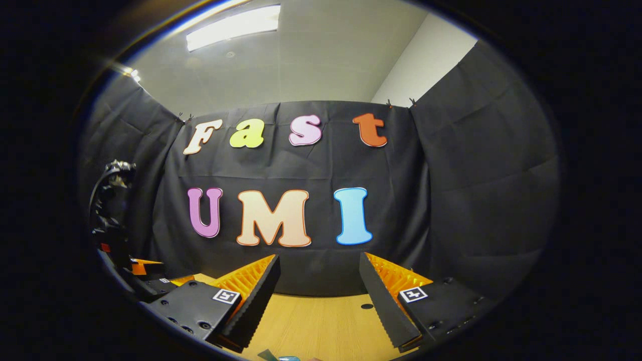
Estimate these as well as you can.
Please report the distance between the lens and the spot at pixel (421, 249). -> Approximately 74.9 centimetres.
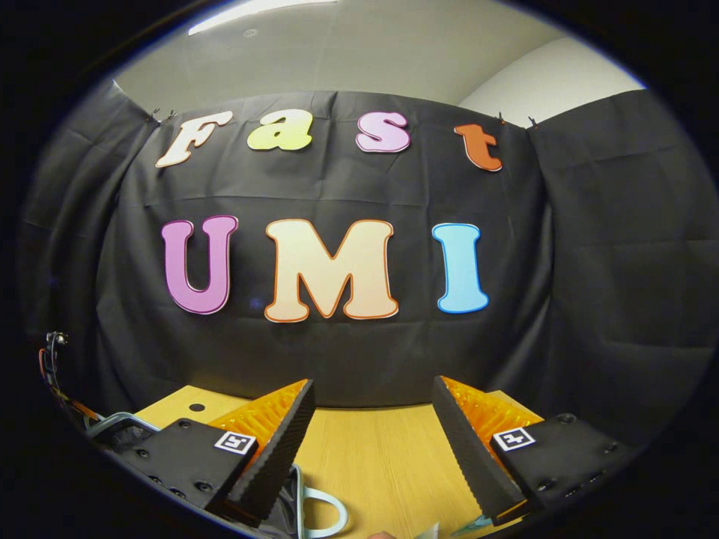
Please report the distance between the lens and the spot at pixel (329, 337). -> Approximately 65.0 centimetres.
